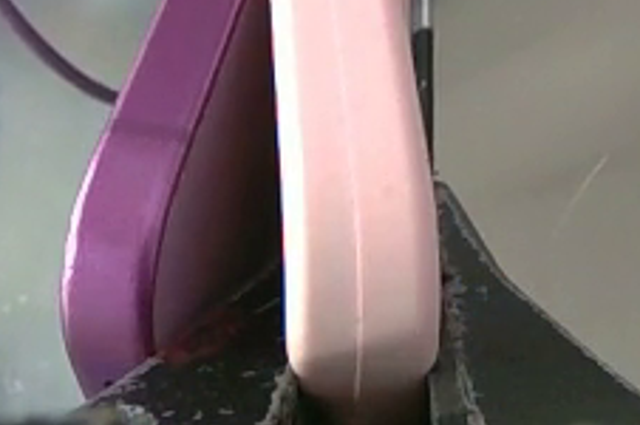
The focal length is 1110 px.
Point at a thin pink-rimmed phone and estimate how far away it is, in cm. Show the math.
Pixel: (363, 264)
Edges: (276, 59), (412, 59)
Size in pixels = 412 - 276 = 136 px
Real size ≈ 1.1 cm
Distance from the camera = focal length × real size / size in pixels = 1110 × 1.1 / 136 = 9.0 cm
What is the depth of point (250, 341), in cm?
9.1
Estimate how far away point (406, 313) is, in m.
0.083
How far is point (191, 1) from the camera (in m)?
0.103
